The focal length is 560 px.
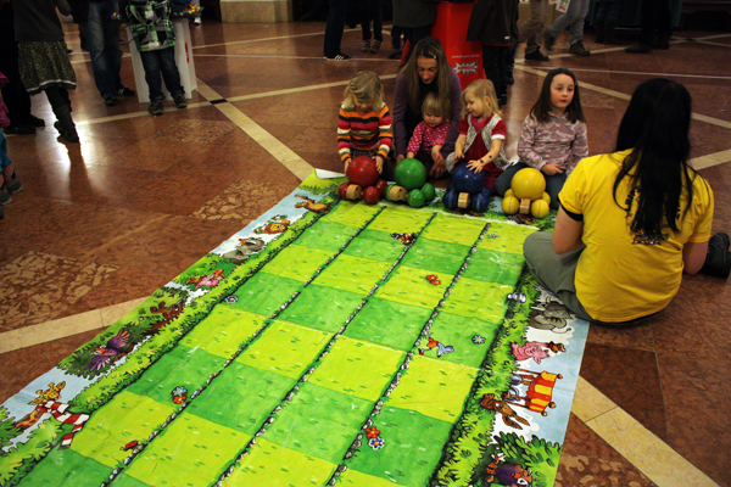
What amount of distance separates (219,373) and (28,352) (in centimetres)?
108

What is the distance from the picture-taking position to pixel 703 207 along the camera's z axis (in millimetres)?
2586

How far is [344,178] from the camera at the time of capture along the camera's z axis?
4812mm

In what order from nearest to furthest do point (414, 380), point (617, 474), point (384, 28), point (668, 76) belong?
point (617, 474) < point (414, 380) < point (668, 76) < point (384, 28)

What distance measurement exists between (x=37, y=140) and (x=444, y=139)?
4.33 metres

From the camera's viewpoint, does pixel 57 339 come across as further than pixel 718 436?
Yes

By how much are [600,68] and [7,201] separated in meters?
7.70

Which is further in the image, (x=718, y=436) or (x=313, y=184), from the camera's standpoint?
(x=313, y=184)

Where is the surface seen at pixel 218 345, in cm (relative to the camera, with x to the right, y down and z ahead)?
(-77, 53, 292)

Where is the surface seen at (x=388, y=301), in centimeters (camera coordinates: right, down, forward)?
(13, 34, 322)

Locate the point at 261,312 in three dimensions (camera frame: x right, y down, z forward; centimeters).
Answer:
(-59, 39, 316)

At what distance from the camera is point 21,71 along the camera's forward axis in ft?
17.8

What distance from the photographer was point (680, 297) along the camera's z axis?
10.7 ft

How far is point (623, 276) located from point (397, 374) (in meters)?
1.23

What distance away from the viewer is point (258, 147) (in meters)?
5.56

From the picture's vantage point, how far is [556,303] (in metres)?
3.18

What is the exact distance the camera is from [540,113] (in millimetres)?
4074

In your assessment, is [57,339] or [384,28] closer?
[57,339]

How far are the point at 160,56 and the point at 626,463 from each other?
246 inches

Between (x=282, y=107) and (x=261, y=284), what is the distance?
3875 mm

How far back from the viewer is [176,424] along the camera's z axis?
2467 millimetres

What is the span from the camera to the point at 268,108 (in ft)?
22.2

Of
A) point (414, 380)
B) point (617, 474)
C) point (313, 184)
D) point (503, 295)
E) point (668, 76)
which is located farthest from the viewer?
point (668, 76)
